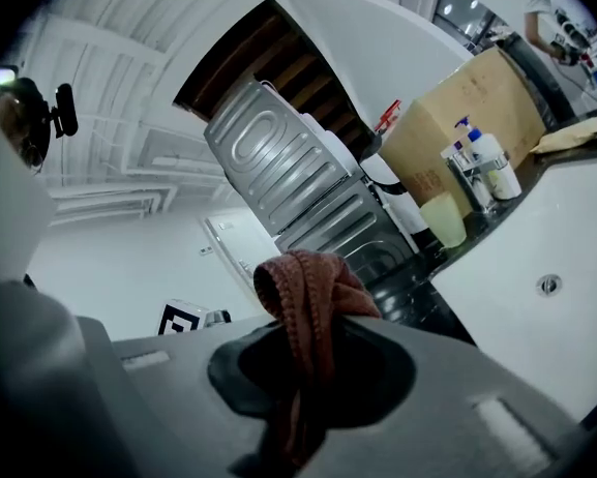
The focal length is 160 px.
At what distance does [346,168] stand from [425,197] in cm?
39.7

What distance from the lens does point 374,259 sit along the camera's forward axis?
0.626 m

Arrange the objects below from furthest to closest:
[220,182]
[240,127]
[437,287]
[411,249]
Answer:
[220,182], [240,127], [411,249], [437,287]

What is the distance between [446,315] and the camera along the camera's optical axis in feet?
0.490

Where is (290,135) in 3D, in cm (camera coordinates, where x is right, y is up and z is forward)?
(-4.4, 47.3, 63.2)

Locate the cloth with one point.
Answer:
[305, 288]

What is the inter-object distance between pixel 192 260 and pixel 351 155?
6.998 feet

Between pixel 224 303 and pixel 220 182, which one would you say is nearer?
pixel 224 303

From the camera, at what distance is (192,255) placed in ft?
6.198

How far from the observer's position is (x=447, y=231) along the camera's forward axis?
0.237 metres

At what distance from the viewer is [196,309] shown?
0.531 feet

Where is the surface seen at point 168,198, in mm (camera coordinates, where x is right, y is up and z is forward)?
(-1709, 514, 1704)

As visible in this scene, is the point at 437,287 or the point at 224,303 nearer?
the point at 437,287

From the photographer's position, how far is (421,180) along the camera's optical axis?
50.0 centimetres

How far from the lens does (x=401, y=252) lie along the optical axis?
0.580 meters

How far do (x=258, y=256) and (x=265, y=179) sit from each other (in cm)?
218.3

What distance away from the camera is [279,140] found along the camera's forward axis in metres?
0.654

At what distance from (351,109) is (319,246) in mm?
1927
